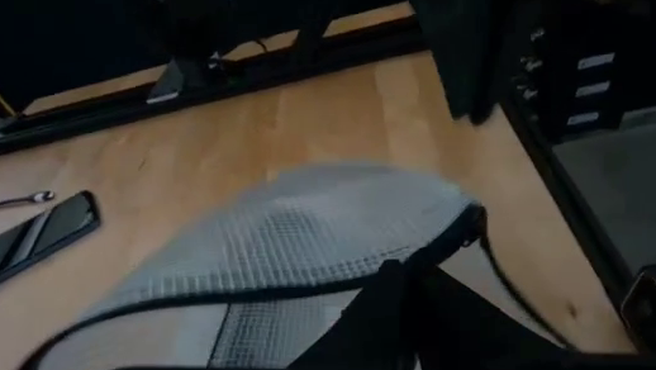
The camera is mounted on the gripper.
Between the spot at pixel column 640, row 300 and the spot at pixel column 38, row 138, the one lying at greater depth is the spot at pixel column 38, row 138.
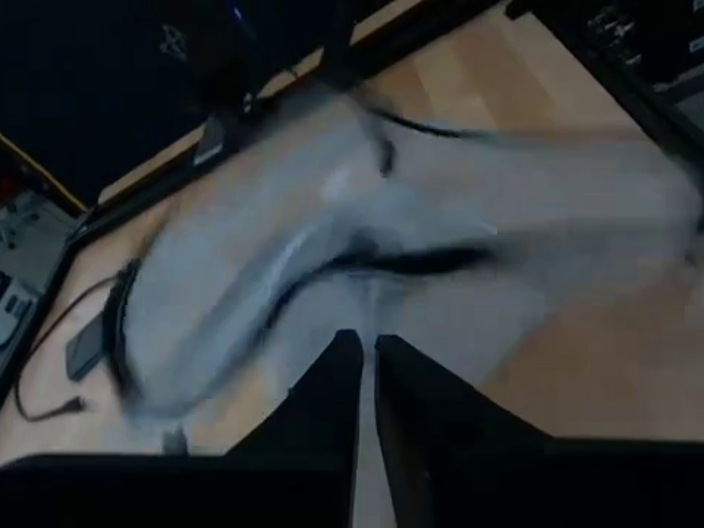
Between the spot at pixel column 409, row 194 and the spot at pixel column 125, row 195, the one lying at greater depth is the spot at pixel column 125, row 195.
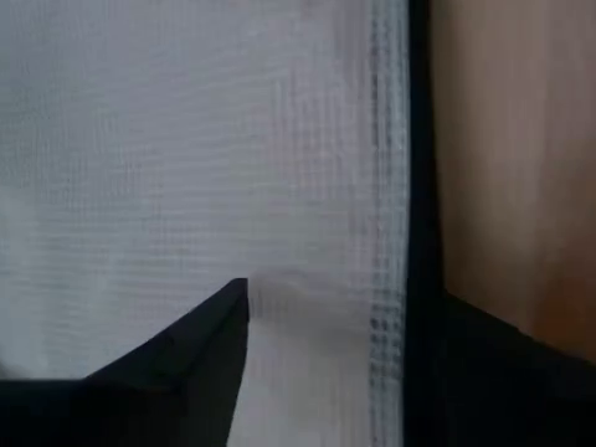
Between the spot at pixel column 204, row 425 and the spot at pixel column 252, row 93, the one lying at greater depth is the spot at pixel column 252, row 93.
